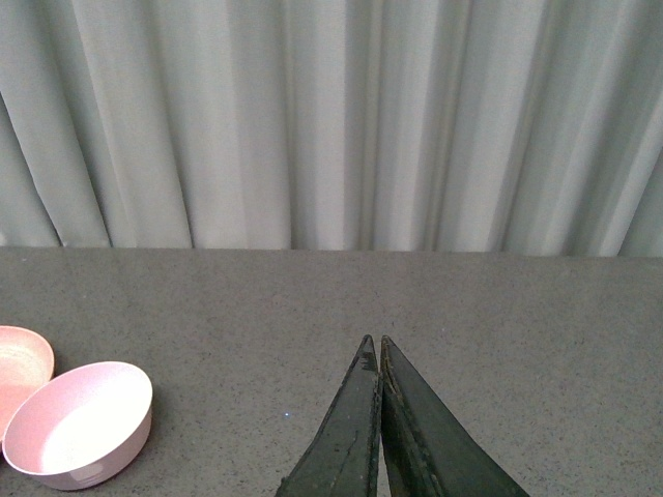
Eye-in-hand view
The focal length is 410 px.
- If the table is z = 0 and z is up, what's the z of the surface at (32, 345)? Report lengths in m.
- 0.022 m
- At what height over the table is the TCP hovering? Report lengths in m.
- 0.295 m
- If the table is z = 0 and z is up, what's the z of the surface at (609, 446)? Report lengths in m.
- 0.000 m
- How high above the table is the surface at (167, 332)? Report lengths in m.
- 0.000 m
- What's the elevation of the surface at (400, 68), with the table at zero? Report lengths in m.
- 0.296 m
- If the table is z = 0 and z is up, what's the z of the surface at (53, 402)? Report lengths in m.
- 0.026 m
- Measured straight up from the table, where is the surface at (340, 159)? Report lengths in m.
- 0.165 m
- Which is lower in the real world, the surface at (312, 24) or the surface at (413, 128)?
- the surface at (413, 128)
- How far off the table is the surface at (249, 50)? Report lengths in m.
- 0.322 m
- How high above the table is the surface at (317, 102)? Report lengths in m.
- 0.250 m
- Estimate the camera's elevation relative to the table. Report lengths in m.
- 0.364 m
